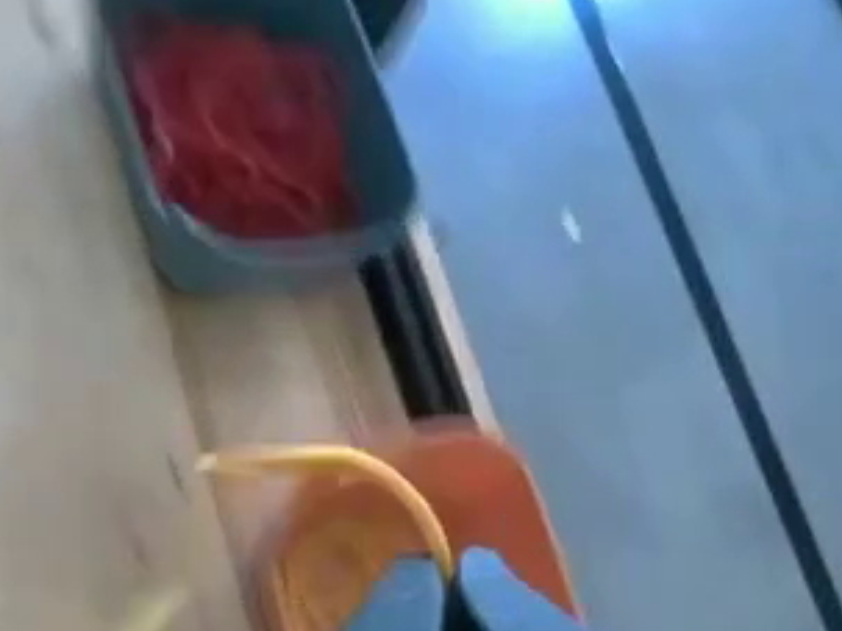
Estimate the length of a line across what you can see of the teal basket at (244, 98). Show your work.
True span ≈ 11.1 cm
Endpoints: (116, 138), (374, 59)
Apparent span = √((374 − 116)² + (138 − 59)²) = 270 px
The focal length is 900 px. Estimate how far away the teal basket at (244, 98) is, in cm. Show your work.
Distance = focal length × true span ÷ apparent span = 900 × 11.1 ÷ 270 = 37.0 cm
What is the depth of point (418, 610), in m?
0.085
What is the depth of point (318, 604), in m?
0.346
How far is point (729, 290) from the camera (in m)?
1.884
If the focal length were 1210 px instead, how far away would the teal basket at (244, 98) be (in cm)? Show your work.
Distance = focal length × true span ÷ apparent span = 1210 × 11.1 ÷ 270 = 49.7 cm
